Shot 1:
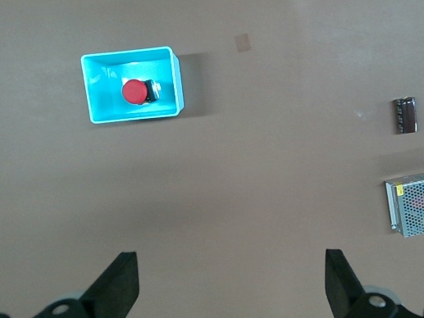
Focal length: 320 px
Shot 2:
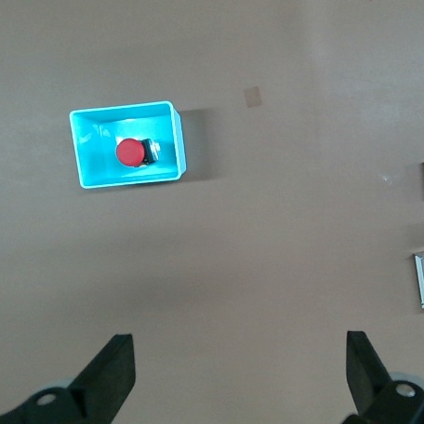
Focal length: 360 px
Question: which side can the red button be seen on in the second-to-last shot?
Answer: left

